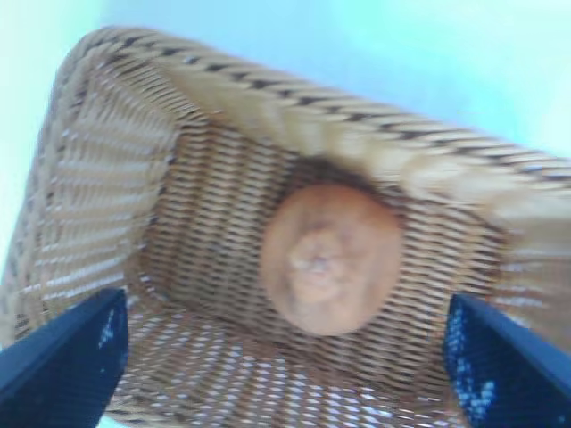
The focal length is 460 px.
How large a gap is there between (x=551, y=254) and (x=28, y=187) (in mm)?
284

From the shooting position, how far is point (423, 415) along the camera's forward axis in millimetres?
277

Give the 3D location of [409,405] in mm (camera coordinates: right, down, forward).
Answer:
(74, 123, 281)

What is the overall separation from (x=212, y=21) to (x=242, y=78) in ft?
0.328

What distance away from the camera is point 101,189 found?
261 mm

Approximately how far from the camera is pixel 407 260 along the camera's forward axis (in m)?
0.275

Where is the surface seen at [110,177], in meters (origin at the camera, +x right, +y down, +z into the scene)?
(-0.102, -0.015, 0.264)

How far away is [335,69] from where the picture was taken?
0.272m

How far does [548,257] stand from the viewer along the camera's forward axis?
263mm

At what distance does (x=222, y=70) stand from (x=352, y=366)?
0.194 metres

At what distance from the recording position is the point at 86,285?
0.901 ft

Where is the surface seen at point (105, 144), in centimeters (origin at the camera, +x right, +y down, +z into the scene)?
(-9.9, -3.2, 25.1)

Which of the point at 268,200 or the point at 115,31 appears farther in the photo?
the point at 268,200

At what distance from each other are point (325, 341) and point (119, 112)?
18.2cm

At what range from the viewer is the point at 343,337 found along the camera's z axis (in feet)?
0.942

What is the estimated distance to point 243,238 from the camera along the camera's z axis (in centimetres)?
29.0

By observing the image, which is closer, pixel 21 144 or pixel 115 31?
pixel 115 31

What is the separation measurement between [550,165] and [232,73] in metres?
0.137

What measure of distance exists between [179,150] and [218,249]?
6.8 centimetres

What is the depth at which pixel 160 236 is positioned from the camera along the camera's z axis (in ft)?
0.982

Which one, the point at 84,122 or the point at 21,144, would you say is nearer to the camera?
the point at 84,122
